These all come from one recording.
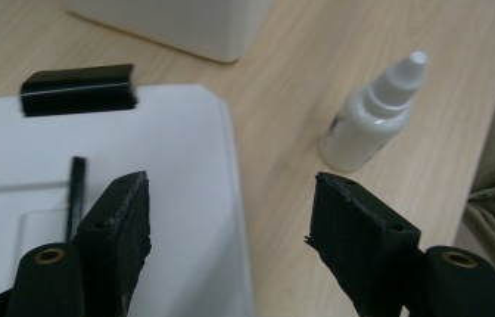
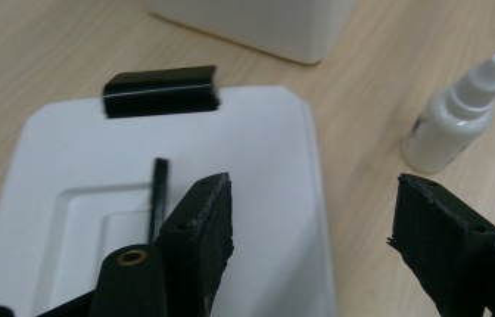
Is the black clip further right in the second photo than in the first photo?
yes
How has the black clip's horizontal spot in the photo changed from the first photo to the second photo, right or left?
right
